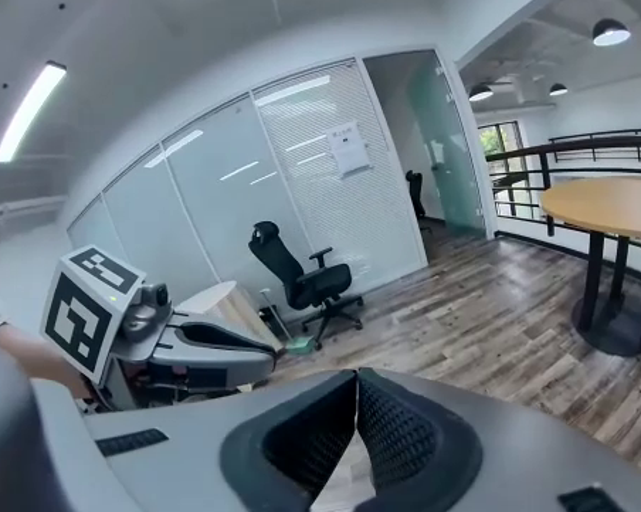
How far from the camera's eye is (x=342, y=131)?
1949mm

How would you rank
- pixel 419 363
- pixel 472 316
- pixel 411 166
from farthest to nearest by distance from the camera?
pixel 411 166 > pixel 472 316 > pixel 419 363

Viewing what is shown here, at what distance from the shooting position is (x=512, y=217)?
1.98 metres

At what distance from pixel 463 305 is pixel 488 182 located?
1.62m

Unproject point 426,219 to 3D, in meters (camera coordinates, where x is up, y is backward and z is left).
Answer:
(0.755, -3.881, -2.075)

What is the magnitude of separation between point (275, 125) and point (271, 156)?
1.042 feet

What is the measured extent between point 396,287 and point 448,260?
71.0 cm

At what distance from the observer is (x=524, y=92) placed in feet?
9.10

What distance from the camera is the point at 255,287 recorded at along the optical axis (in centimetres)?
233.3

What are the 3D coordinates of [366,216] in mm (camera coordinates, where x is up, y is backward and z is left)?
(409, -2125, -462)

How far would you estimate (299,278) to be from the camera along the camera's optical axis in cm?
163.4

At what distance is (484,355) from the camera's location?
3.036ft

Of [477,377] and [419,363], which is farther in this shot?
[419,363]

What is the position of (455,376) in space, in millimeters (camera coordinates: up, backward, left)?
(-663, -915, -715)

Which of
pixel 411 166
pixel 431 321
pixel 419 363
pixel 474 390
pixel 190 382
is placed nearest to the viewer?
pixel 190 382

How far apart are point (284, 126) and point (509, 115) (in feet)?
22.71

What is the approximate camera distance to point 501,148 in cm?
519.0

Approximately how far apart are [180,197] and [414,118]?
3251mm

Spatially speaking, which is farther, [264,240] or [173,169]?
[173,169]

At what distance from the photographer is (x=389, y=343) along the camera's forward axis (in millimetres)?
1411

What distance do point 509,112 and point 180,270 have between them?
842.6 cm

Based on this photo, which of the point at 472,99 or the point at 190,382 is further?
the point at 472,99

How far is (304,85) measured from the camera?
6.099 ft
